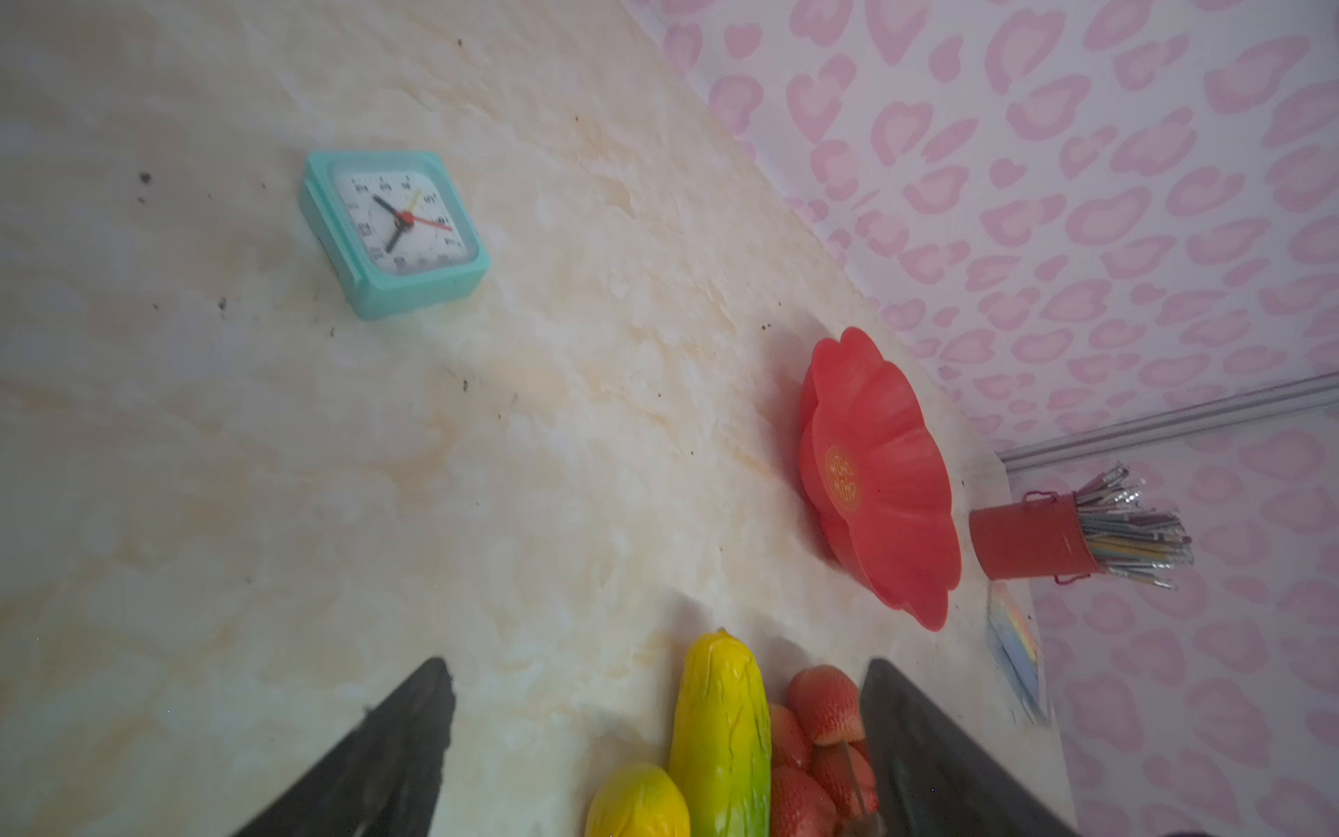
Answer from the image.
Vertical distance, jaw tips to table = 14.3 centimetres
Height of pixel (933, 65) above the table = 17.2 centimetres
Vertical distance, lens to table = 22.5 centimetres
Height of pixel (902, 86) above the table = 14.3 centimetres
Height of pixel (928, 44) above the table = 17.6 centimetres
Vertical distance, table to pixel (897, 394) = 4.2 centimetres
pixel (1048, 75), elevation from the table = 24.2 centimetres
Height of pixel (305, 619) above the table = 0.0 centimetres
